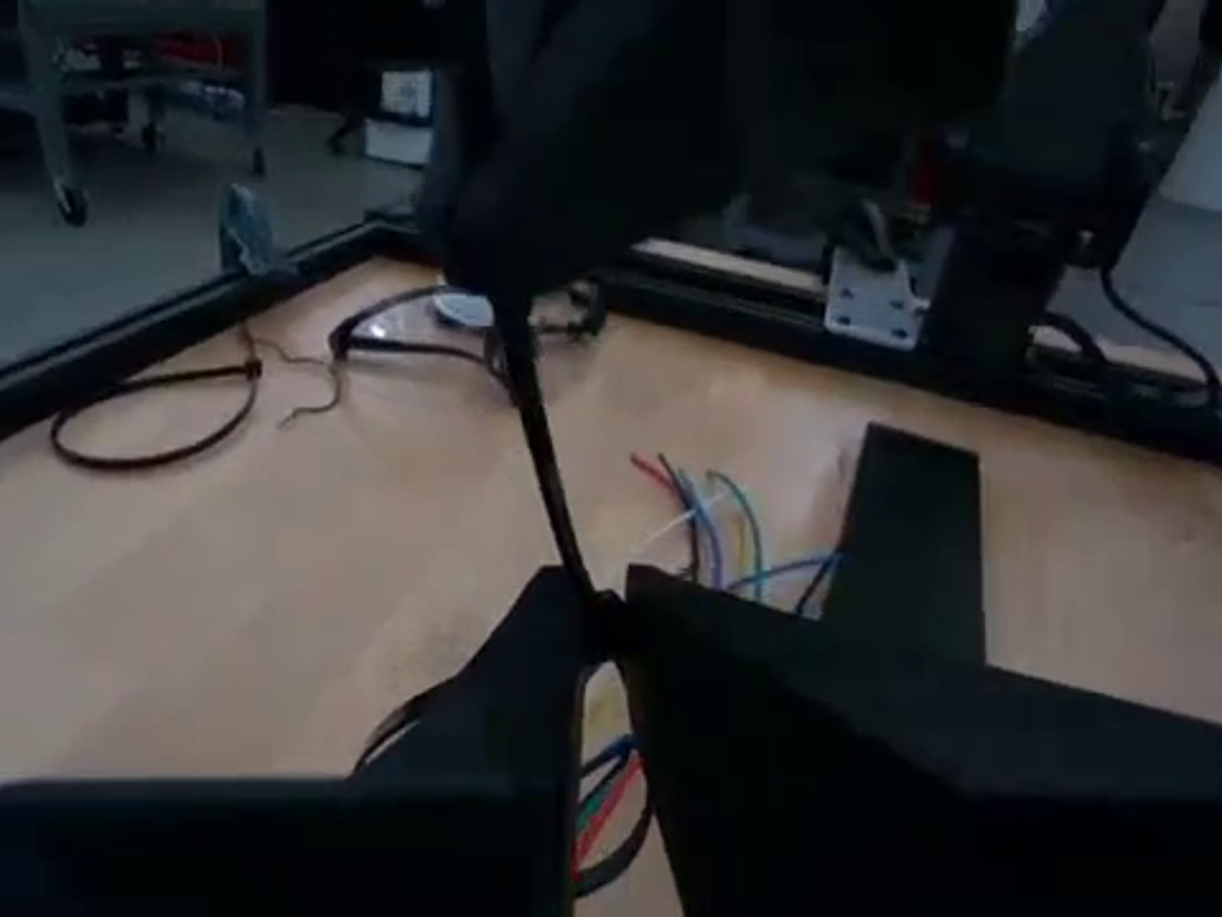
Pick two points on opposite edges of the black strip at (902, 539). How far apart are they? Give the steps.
Real span ≈ 5.2 cm
Edge pixels: (843, 526), (982, 558)
Apparent span = √((982 − 843)² + (558 − 526)²) = 143 px
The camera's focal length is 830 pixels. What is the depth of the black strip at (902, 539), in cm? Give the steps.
Depth = focal length × real span / apparent span = 830 × 5.2 / 143 = 30.2 cm
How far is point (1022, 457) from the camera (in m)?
0.40
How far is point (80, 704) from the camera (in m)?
0.21
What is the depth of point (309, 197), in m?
3.36
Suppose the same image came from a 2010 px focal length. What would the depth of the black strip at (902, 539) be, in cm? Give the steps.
Depth = focal length × real span / apparent span = 2010 × 5.2 / 143 = 73.1 cm
